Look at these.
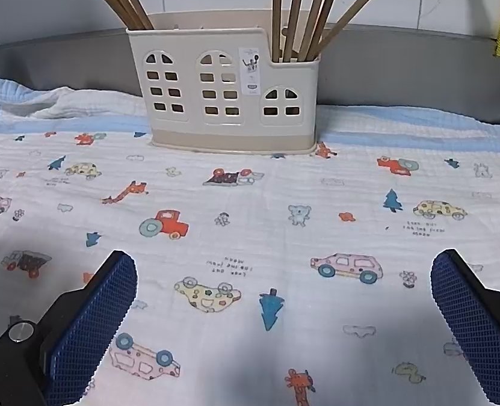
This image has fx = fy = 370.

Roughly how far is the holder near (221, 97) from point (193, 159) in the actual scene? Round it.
8 cm
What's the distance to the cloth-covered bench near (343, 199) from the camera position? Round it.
34 cm
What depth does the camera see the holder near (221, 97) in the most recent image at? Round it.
36 cm
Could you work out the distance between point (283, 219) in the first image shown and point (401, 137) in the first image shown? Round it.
19 cm
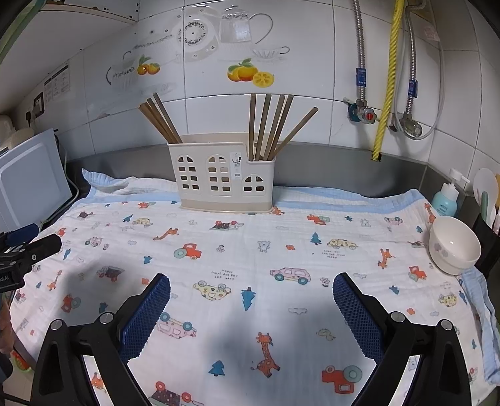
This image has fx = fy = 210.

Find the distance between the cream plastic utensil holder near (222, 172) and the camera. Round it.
36 cm
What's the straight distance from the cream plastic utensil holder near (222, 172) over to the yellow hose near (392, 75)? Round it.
42 cm
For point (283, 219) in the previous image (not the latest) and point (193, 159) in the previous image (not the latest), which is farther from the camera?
Point (193, 159) in the previous image (not the latest)
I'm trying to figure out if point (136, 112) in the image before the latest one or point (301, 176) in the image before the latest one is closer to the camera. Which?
Point (301, 176) in the image before the latest one
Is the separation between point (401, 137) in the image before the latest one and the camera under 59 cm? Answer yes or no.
Yes
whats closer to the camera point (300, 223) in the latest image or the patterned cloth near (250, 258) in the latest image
The patterned cloth near (250, 258) in the latest image
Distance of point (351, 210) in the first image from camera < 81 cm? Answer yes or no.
Yes
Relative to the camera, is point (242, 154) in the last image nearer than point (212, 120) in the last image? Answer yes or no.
Yes
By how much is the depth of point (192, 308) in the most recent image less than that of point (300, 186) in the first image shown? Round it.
14 cm
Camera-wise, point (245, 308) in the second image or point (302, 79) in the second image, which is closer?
Point (245, 308) in the second image
